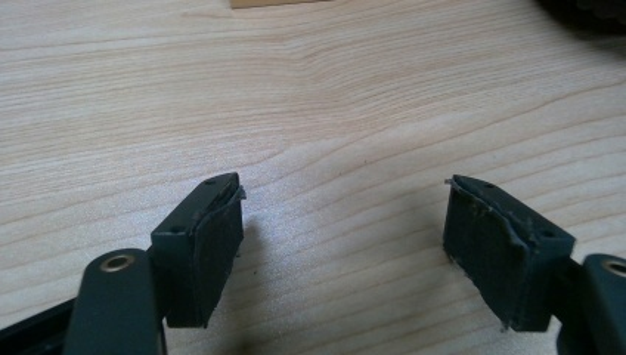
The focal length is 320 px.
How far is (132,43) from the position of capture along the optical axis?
0.500ft

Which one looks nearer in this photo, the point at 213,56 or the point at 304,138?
the point at 304,138

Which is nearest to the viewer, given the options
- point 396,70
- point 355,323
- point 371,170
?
point 355,323

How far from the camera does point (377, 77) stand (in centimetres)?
14.3

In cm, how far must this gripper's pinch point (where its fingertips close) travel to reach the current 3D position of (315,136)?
2.8

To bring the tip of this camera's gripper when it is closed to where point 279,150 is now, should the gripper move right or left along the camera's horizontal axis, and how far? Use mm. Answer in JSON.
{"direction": "left", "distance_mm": 23}

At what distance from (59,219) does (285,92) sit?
0.096m

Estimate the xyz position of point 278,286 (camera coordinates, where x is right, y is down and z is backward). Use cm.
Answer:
(-1.0, 3.4, -10.0)

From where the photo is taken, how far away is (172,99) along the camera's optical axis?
136mm

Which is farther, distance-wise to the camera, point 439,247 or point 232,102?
point 232,102

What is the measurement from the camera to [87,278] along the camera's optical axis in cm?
6.0

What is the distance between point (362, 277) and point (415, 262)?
0.018 metres

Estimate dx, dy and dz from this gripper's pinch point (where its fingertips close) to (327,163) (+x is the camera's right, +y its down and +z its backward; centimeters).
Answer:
(-0.5, -1.2, -0.9)

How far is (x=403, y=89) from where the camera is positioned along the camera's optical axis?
0.140 meters

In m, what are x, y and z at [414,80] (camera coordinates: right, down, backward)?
(0.046, -0.043, -0.142)

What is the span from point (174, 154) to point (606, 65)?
0.195 meters

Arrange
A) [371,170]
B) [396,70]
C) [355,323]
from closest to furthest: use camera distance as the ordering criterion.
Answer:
[355,323] → [371,170] → [396,70]

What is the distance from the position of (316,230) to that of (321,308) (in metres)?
0.025

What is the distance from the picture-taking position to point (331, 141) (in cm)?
12.6

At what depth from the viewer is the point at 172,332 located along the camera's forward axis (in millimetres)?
93

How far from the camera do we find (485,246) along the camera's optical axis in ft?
0.244

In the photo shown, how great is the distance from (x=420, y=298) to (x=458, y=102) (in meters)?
0.084

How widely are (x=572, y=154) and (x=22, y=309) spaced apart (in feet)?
0.645

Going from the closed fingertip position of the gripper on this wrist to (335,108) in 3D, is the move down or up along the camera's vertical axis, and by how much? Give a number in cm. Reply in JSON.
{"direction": "up", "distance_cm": 3.5}

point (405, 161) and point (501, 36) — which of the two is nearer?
point (405, 161)

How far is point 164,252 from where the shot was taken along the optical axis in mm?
66

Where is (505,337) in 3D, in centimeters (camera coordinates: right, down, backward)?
(5.6, 4.7, -9.2)
